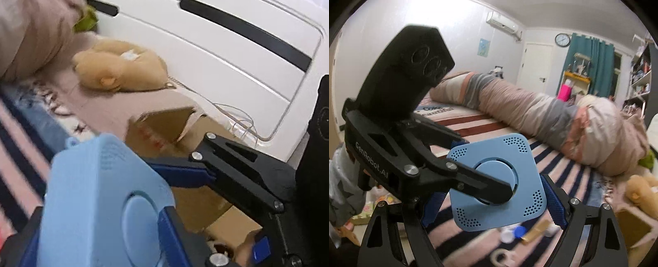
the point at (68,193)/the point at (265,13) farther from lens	The point at (265,13)
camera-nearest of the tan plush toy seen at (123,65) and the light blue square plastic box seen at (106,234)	The light blue square plastic box
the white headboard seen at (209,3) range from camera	85.2 centimeters
